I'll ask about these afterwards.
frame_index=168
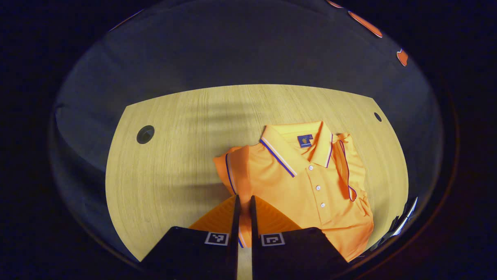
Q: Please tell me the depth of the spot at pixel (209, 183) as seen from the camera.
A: Approx. 22.1 cm
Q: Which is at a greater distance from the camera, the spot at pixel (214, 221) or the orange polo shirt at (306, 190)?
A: The orange polo shirt at (306, 190)
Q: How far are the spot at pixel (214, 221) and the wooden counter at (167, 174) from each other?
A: Approx. 19.6 cm
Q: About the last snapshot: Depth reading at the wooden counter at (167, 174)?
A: Approx. 22.1 cm
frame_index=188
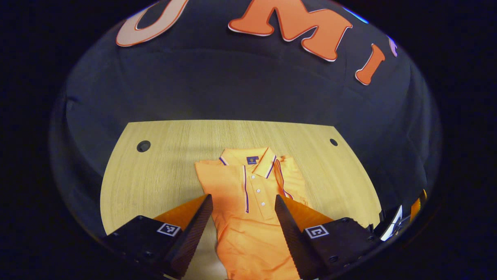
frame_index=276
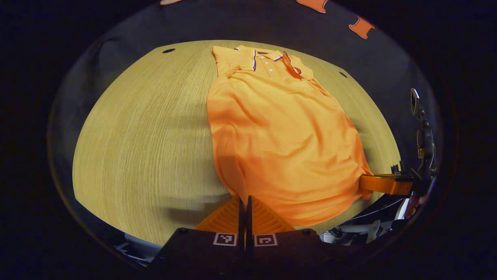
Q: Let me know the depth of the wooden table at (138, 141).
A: Approx. 15.9 cm
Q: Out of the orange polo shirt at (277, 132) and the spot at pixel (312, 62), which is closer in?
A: The orange polo shirt at (277, 132)
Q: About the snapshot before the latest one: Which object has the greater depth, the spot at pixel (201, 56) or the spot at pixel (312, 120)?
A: The spot at pixel (312, 120)
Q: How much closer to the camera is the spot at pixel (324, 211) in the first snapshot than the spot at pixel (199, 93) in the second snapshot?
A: 20.4 cm
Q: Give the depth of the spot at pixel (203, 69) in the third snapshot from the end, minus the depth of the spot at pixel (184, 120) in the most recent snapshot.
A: 8.3 cm
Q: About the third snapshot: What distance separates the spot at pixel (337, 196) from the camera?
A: Approx. 16.1 cm
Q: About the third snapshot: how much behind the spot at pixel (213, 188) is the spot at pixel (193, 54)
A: Approx. 17.5 cm
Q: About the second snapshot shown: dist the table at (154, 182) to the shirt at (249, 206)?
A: Approx. 27.9 cm
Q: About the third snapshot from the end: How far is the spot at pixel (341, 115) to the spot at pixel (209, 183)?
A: Approx. 43.1 cm
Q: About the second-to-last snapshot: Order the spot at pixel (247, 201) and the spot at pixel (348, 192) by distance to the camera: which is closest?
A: The spot at pixel (247, 201)
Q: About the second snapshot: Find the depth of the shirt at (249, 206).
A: Approx. 29.7 cm
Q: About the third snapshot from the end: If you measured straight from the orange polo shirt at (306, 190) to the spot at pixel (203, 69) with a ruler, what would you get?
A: Approx. 39.0 cm
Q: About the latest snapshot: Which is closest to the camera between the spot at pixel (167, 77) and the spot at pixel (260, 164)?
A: The spot at pixel (260, 164)
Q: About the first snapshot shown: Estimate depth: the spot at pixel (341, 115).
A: Approx. 34.0 cm
